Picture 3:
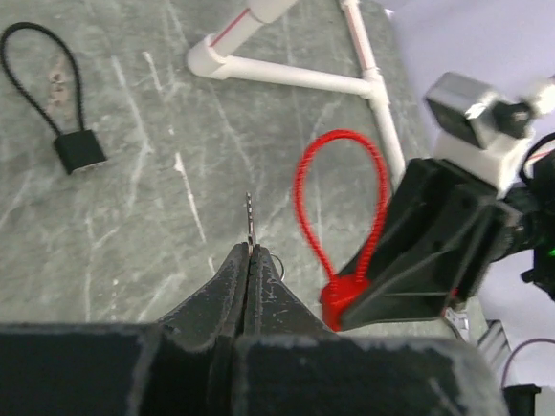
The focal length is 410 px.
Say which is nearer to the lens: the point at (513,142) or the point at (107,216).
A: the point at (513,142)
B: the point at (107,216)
A
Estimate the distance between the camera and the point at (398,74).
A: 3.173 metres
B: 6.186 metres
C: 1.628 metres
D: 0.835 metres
D
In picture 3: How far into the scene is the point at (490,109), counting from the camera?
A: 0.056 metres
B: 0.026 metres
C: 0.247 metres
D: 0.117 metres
C
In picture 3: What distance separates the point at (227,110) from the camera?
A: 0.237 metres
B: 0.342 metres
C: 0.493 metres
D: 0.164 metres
C
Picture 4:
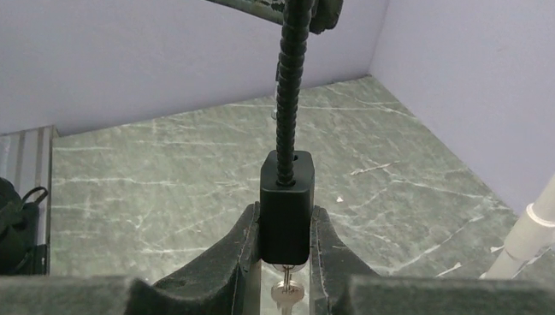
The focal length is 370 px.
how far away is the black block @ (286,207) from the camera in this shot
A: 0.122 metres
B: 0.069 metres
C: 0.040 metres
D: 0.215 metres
A
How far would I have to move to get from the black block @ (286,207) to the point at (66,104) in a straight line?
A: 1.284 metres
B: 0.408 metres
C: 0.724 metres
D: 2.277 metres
C
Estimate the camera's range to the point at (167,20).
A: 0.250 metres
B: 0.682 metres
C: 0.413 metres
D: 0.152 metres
B
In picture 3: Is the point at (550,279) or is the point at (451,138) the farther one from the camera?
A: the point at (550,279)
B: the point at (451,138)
A
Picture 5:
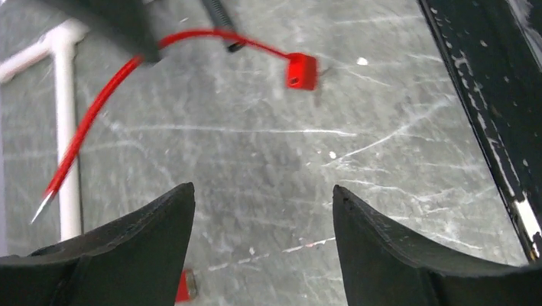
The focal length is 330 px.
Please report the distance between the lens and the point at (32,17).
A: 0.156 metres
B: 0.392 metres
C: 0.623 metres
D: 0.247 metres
C
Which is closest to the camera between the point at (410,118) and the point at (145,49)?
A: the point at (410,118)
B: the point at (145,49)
B
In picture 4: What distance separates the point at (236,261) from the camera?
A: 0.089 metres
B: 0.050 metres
A
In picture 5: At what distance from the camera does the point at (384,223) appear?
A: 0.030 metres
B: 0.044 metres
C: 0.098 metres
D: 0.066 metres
C
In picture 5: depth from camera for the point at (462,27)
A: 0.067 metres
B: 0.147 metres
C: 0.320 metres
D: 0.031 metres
C
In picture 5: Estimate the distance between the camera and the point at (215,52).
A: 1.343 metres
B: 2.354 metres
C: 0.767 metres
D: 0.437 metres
D
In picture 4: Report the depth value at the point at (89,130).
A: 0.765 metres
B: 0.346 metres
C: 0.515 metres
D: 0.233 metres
A
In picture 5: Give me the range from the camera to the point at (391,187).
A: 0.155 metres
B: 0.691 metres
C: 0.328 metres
C
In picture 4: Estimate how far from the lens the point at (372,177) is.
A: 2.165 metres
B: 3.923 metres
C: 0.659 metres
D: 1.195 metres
C
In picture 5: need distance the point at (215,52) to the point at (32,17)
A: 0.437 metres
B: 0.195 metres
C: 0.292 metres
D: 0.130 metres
A
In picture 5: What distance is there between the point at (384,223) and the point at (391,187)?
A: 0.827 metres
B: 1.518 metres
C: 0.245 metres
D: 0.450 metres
C
